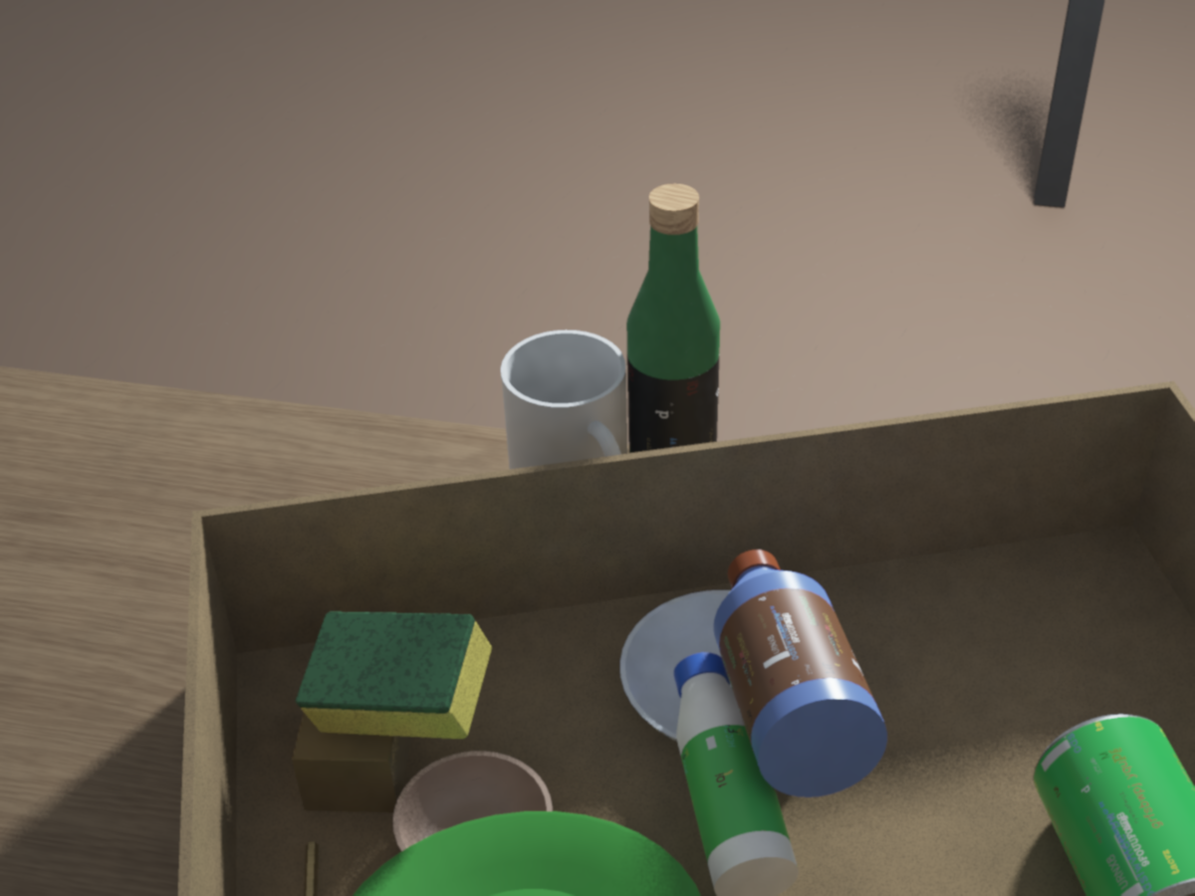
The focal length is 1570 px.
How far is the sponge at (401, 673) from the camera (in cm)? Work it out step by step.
True size ≈ 9.7 cm
Opposite edges: (306, 669), (483, 677)
Apparent size = sqrt((483 - 306)^2 + (677 - 669)^2) = 177 px
Depth = focal length * true size / apparent size = 1570 * 9.7 / 177 = 86.0 cm
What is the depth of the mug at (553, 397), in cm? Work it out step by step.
True size ≈ 7.7 cm
Opposite edges: (504, 402), (625, 392)
Apparent size = sqrt((625 - 504)^2 + (402 - 392)^2) = 121 px
Depth = focal length * true size / apparent size = 1570 * 7.7 / 121 = 99.9 cm
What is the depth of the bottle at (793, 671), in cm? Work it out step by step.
True size ≈ 6.5 cm
Opposite edges: (734, 692), (851, 651)
Apparent size = sqrt((851 - 734)^2 + (692 - 651)^2) = 124 px
Depth = focal length * true size / apparent size = 1570 * 6.5 / 124 = 82.3 cm
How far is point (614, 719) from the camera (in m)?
0.934
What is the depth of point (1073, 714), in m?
0.927
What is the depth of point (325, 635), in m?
0.871
